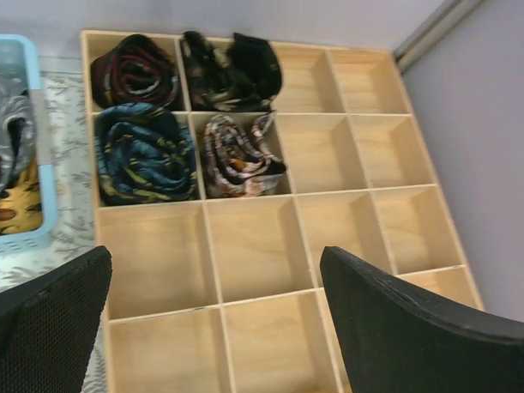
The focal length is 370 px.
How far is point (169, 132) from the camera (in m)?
0.415
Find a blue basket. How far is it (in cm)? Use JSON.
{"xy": [4, 51], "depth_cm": 37.2}
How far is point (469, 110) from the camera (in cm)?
48.3
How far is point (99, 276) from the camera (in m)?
0.134
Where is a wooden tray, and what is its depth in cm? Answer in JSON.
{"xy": [221, 343], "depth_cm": 36.9}
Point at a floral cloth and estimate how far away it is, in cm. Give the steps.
Position in the image: (243, 169)
Edges: (203, 156), (272, 154)
Size in pixels = √((272 − 203)² + (156 − 154)²) = 69 px
Physical size ≈ 7.6 cm
Depth = focal length × physical size ÷ size in pixels = 370 × 7.6 ÷ 69 = 40.8 cm
